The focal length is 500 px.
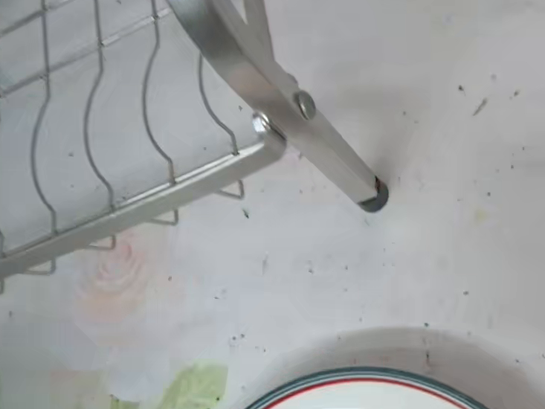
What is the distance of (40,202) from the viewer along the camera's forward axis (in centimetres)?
37.3

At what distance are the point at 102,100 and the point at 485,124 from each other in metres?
0.247

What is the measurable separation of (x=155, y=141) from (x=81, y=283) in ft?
0.294

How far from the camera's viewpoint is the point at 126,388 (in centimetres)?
30.1

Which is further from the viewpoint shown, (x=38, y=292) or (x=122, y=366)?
(x=38, y=292)

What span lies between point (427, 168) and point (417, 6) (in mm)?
86

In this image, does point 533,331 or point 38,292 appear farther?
point 38,292

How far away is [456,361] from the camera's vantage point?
210mm

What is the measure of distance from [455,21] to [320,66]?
0.077m

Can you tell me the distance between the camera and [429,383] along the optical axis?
7.68 inches

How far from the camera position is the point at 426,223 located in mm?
234

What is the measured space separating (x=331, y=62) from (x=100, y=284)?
179 mm

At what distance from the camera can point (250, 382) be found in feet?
0.861

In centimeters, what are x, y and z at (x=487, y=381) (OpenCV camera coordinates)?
(9.4, 7.3, 20.0)

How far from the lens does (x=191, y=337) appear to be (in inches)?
11.32

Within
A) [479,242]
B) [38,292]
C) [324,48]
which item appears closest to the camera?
[479,242]

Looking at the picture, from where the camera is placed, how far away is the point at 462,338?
211 mm

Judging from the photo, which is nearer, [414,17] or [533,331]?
[533,331]

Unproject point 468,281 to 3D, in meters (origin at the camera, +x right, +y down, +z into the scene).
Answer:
(0.090, 0.033, 0.216)

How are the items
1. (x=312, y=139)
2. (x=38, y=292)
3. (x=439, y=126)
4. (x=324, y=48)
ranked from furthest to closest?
(x=38, y=292) → (x=324, y=48) → (x=439, y=126) → (x=312, y=139)

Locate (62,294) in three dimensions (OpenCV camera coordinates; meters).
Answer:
(-0.118, 0.052, 0.342)

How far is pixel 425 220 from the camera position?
235 millimetres

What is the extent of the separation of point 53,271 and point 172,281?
86mm
